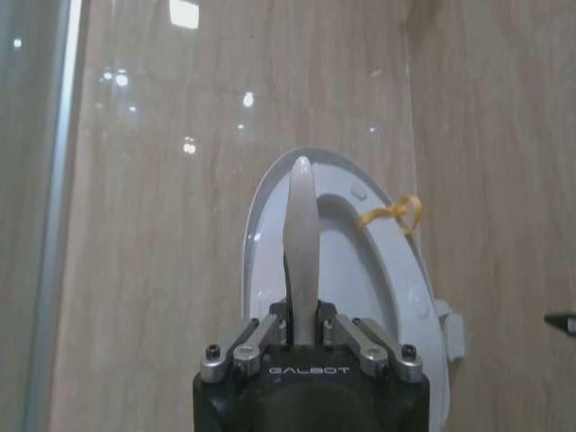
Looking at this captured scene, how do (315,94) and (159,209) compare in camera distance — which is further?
(315,94)

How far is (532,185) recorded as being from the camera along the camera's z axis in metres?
0.67

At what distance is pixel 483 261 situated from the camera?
0.78 metres

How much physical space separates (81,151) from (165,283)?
33.1 cm

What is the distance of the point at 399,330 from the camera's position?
1.766 feet

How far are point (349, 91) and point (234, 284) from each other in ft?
2.10

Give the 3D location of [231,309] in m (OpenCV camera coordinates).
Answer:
(-0.147, 0.175, 0.761)

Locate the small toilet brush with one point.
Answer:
(301, 261)

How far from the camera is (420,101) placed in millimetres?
1067

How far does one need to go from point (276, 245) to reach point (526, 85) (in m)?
0.69

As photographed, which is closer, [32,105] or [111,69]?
[32,105]

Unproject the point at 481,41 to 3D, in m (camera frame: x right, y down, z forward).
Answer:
(0.560, -0.386, 0.830)

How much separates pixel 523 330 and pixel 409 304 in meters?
0.35

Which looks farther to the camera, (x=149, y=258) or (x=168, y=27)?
(x=168, y=27)

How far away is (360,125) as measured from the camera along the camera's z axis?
1.00 meters

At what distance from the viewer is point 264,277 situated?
499 mm

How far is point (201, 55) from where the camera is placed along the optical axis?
0.89 m

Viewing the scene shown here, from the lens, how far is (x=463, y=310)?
0.83 metres
